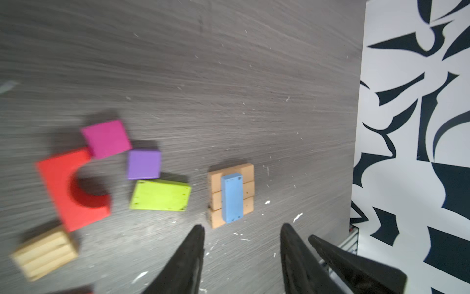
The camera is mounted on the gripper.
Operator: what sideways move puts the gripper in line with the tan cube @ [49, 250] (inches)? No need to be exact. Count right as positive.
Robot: -6
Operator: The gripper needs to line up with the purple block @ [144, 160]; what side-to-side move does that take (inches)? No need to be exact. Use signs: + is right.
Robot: -4
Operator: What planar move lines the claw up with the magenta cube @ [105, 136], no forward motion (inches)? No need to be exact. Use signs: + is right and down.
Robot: (-5, -1)
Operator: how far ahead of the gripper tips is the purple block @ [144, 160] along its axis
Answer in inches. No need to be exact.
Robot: 3
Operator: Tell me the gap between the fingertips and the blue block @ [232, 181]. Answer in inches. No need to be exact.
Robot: 5
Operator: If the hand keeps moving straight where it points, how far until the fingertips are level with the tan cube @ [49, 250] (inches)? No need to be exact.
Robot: 1
